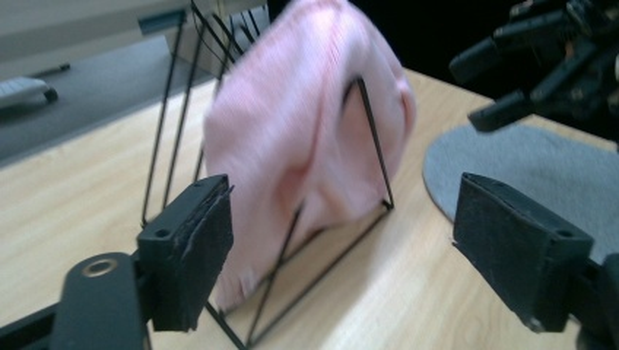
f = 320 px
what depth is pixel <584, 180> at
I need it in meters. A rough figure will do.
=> It's roughly 0.36 m from the lens.
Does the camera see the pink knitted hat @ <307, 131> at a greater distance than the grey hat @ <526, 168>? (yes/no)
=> No
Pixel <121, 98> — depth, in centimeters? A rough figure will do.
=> Somewhere near 154 cm.
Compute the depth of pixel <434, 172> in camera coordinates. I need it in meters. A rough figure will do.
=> It's about 0.36 m away.
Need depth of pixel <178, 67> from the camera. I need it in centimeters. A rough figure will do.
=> It's about 179 cm away.
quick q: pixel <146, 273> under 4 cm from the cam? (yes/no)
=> No
